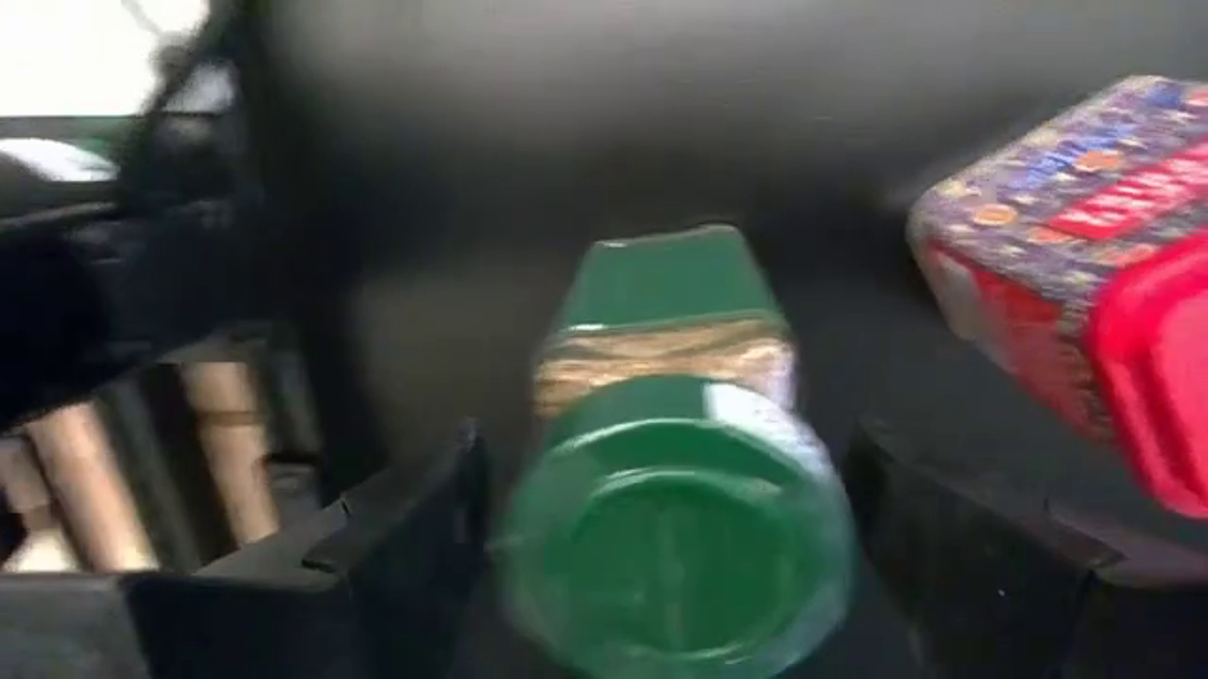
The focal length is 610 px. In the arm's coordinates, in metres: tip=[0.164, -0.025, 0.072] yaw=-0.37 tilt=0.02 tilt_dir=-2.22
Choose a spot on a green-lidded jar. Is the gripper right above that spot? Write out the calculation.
Green-lidded jar: at (671, 491)
Spot straight below the gripper: (666, 451)
Gap right in the picture ≈ -0.003 m
Gap up in the picture ≈ 0.013 m (measured parallel to the ground, though from here the point appears below the landing spot)
Picture right, in the arm's axes = (cos(yaw), sin(yaw)) = (cos(-0.37), sin(-0.37)) = (0.932, -0.362)
Picture up, in the arm's axes = (-sin(yaw), cos(yaw)) = (0.362, 0.932)
Move = gap right * picture right + gap up * picture up = -0.003 * (0.932, -0.362) + 0.013 * (0.362, 0.932) = (0.002, 0.013) m
Target = tip + move = (0.164, -0.025) + (0.002, 0.013) = (0.166, -0.012) m
Length of the move = sqrt(0.002^2 + 0.013^2) = 0.013 m
Lined up (within 0.02 m)? 0.013 < 0.02, so yes
